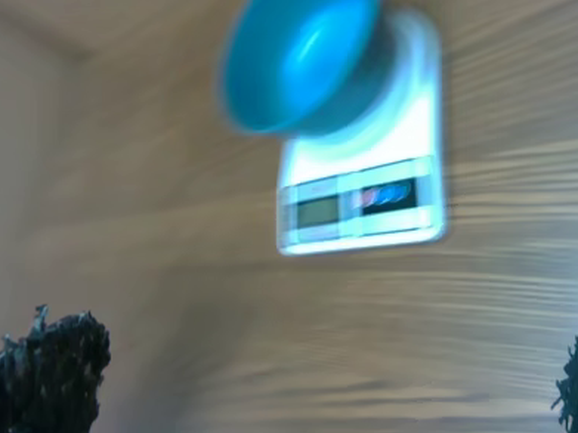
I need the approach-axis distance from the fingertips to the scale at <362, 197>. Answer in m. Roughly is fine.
0.27 m
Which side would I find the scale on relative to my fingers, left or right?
right
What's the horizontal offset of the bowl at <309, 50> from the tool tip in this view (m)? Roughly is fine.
0.04 m left
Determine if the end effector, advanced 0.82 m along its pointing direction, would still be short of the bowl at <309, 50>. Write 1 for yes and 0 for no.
0
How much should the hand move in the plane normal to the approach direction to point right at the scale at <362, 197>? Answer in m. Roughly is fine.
0.01 m right and 0.11 m down
